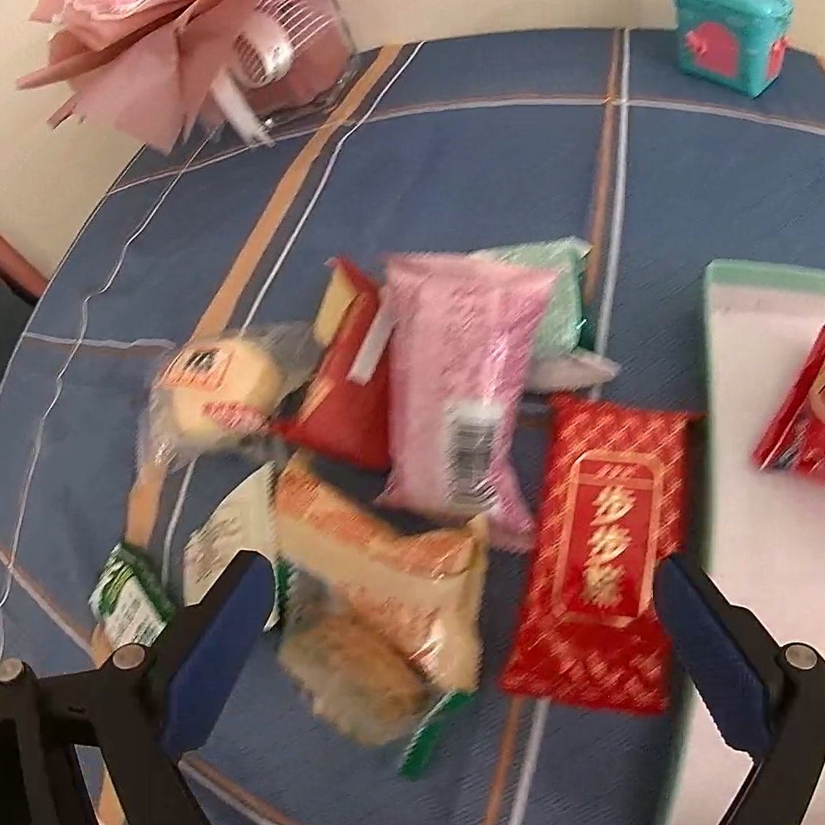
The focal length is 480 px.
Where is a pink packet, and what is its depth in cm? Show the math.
Position in the image: (465, 314)
Edge pixels: (449, 517), (473, 259)
Size in pixels = √((473 − 449)² + (517 − 259)²) = 259 px
Actual size ≈ 8.9 cm
Depth = focal length × actual size / size in pixels = 480 × 8.9 / 259 = 16.5 cm
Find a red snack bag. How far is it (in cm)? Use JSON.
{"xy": [590, 641], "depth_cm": 14.9}
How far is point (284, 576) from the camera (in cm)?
15.6
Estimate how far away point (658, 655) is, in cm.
14.2
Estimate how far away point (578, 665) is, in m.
0.15
